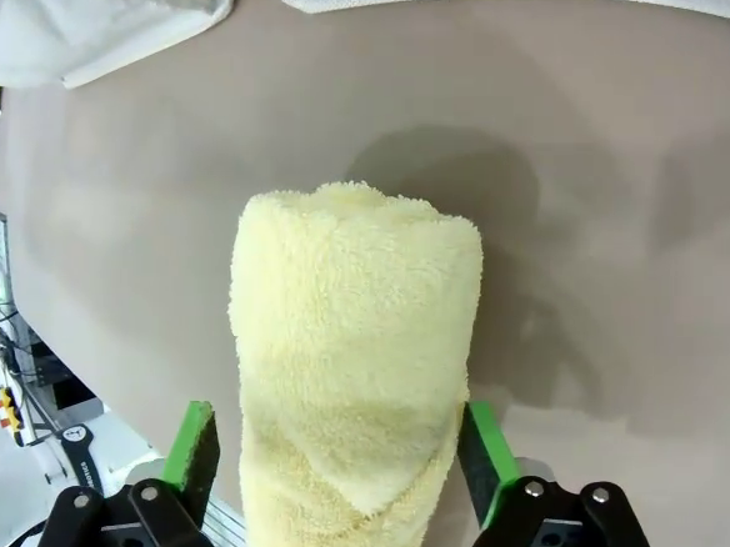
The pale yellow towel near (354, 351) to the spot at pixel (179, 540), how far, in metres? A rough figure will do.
It comes to 0.06m.
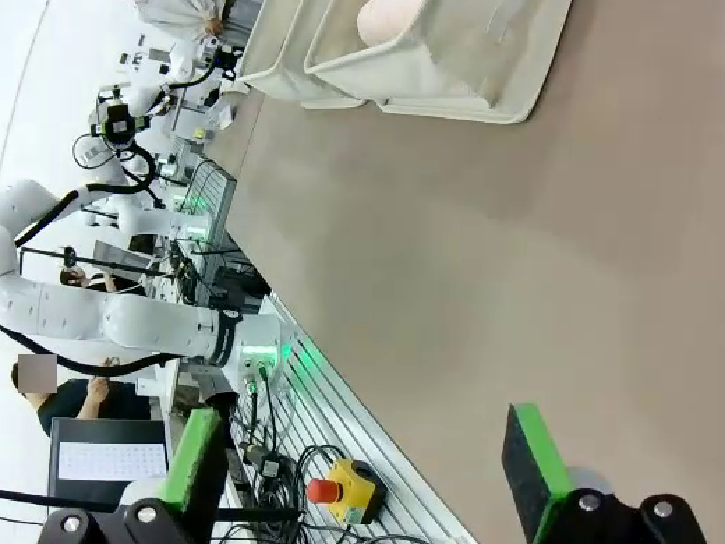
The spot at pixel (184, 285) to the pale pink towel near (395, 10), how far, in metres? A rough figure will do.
It comes to 1.99m.
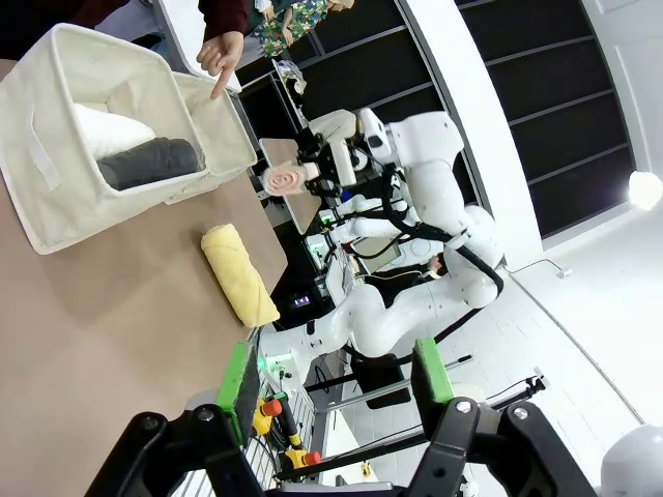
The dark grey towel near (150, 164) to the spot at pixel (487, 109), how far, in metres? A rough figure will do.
It comes to 4.10m.
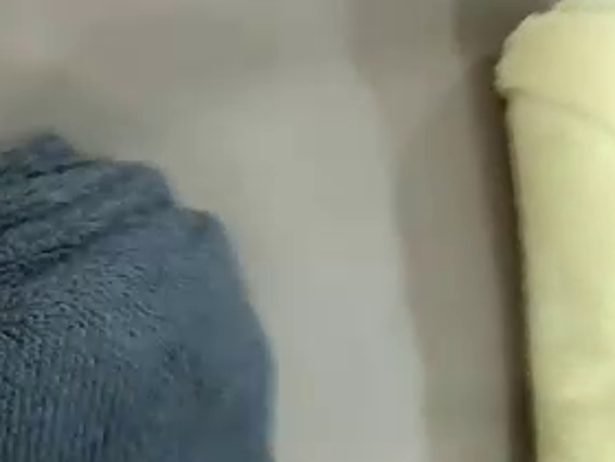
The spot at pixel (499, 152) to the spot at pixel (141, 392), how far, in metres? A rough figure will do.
It comes to 0.18m.
